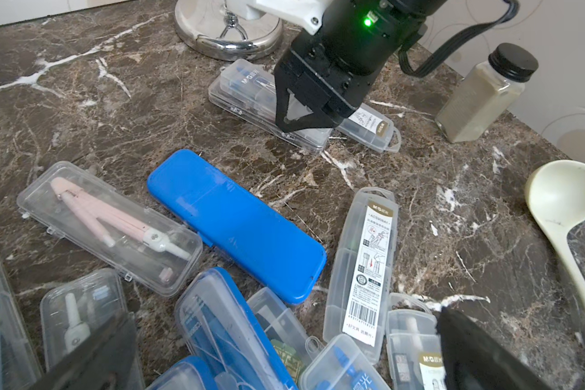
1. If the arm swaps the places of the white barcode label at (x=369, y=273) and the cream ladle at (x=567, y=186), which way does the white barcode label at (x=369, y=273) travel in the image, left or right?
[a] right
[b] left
a
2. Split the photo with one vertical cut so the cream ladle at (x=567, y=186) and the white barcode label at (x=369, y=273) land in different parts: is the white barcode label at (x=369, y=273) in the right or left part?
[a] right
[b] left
b
